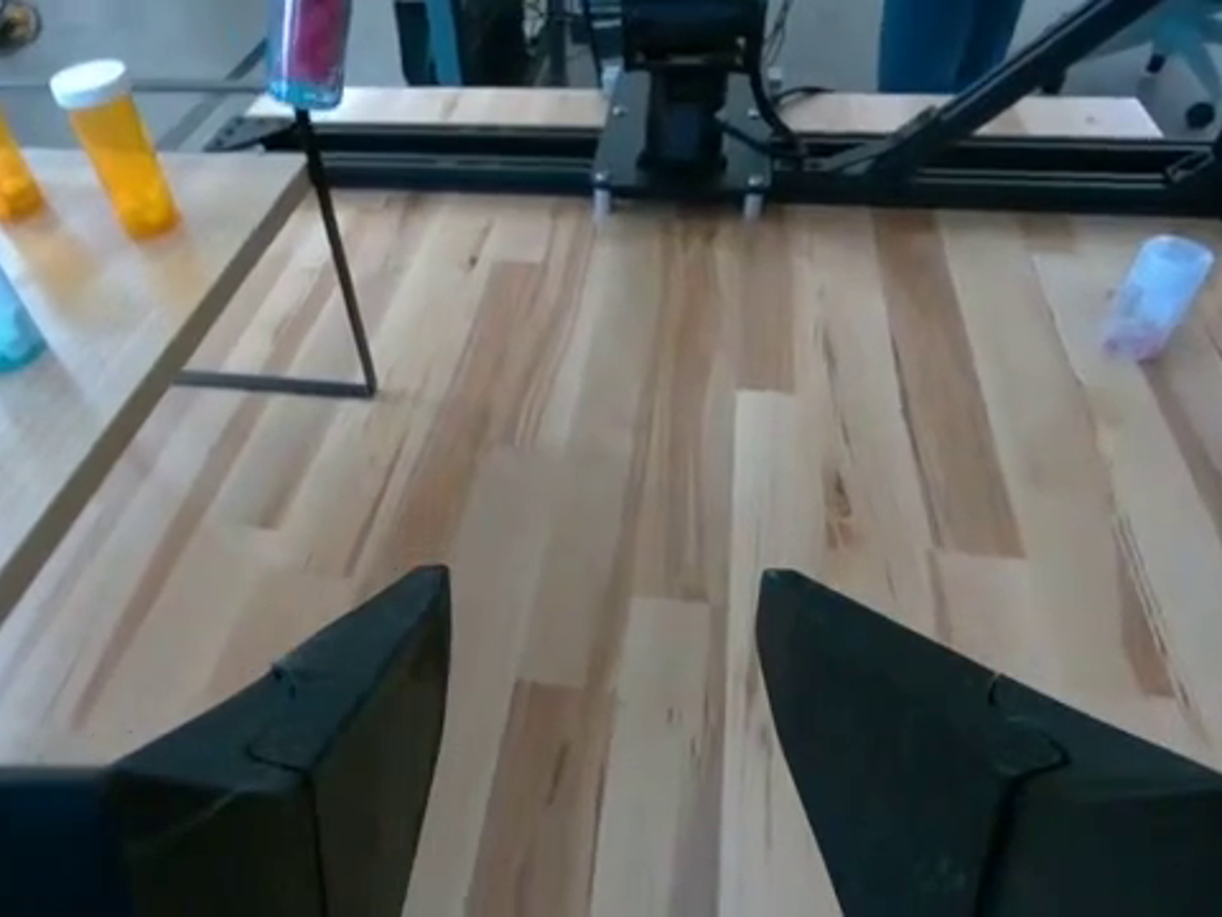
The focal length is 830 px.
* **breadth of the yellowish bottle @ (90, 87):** 2.4 cm
